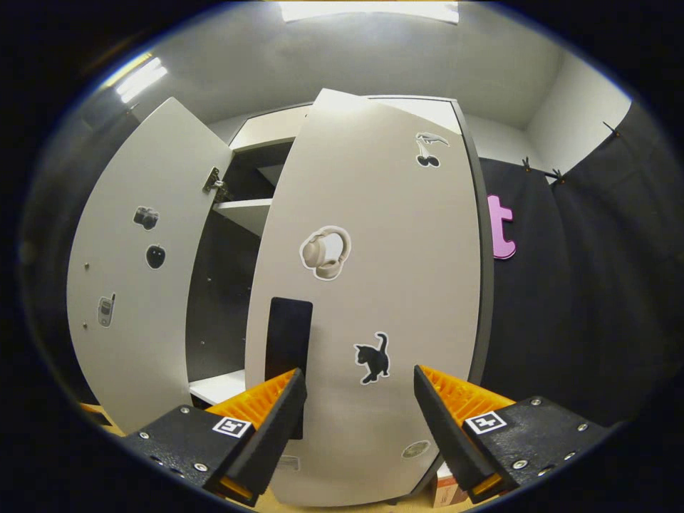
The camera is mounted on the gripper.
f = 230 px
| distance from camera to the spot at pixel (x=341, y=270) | 23.9 cm |
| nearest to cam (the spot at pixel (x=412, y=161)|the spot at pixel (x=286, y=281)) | the spot at pixel (x=286, y=281) |
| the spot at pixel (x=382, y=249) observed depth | 24.8 cm |
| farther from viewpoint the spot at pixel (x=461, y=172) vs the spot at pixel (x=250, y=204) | the spot at pixel (x=250, y=204) |
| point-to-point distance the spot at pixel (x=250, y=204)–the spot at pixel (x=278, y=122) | 25.7 cm |
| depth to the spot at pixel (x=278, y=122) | 45.2 cm |
